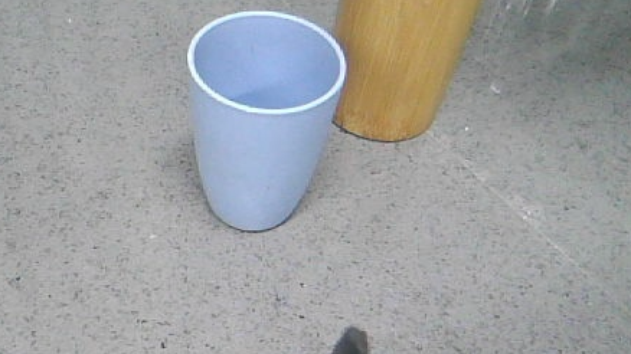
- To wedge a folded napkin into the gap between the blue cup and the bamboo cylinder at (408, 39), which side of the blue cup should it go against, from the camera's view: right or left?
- right
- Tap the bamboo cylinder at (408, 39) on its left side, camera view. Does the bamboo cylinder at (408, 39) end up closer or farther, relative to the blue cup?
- farther
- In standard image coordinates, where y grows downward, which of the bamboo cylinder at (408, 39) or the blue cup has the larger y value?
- the blue cup
